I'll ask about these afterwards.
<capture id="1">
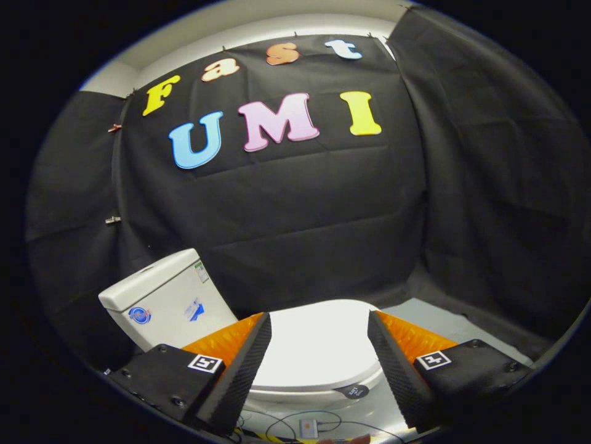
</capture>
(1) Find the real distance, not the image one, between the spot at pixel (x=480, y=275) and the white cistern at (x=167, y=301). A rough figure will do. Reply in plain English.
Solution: They're about 1182 millimeters apart.
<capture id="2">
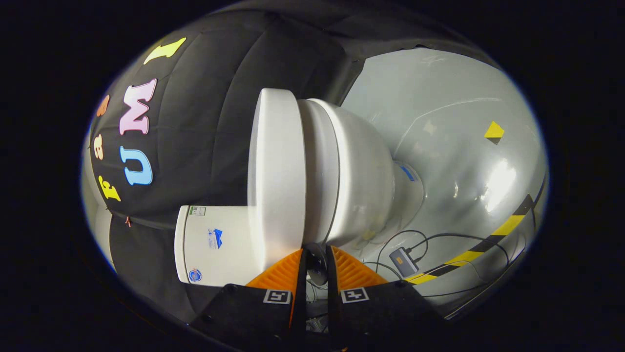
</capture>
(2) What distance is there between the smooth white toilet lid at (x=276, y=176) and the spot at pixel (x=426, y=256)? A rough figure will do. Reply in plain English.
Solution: Estimated: 463 millimeters.
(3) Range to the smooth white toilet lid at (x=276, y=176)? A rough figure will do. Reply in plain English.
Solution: Roughly 111 millimeters.
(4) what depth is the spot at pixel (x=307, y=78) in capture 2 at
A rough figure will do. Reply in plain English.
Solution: 620 millimeters or so.
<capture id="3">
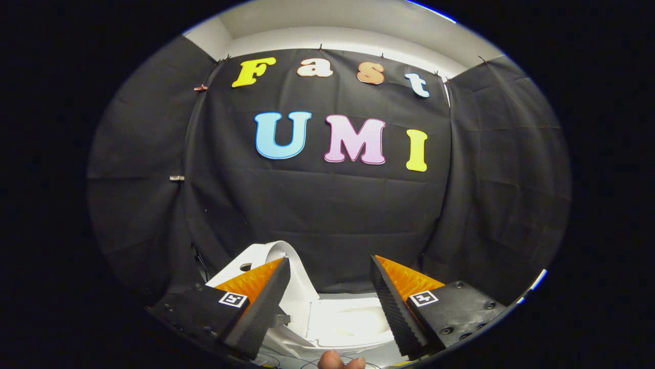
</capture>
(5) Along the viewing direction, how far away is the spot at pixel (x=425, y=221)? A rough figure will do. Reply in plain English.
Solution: 1021 millimeters from the camera.
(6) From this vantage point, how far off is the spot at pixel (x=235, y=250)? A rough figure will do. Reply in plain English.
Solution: 928 millimeters or so.
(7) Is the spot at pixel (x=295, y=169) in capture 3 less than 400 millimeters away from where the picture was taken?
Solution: nope
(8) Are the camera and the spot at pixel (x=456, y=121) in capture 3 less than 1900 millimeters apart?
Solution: yep
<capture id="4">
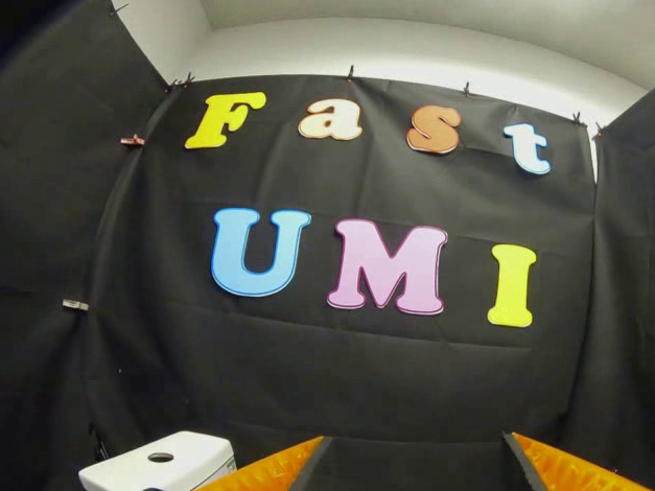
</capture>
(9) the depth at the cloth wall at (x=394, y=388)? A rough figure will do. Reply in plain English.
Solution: Maybe 905 millimeters.
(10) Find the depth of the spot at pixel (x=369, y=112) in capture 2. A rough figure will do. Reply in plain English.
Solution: Roughly 580 millimeters from the viewpoint.
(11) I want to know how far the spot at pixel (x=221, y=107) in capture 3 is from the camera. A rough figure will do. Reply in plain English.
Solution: Estimated at 794 millimeters.
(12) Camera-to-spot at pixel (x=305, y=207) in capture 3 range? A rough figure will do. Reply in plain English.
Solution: 904 millimeters.
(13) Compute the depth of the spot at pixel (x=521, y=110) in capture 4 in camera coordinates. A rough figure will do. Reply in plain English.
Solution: 1237 millimeters or so.
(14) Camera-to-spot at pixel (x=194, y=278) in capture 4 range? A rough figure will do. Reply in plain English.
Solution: I'd say 1065 millimeters.
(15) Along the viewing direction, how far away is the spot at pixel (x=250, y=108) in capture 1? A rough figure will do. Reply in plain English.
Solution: 846 millimeters, roughly.
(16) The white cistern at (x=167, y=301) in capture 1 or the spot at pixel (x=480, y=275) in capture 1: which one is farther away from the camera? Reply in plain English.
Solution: The spot at pixel (x=480, y=275) in capture 1, it's more distant.
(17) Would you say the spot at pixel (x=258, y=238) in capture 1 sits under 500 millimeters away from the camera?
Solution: nope
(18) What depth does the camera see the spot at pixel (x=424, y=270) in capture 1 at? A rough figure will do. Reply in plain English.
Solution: Approximately 977 millimeters.
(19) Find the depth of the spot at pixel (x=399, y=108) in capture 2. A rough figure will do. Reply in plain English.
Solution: That's 441 millimeters.
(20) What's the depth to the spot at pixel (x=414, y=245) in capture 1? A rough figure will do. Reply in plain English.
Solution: 964 millimeters, roughly.
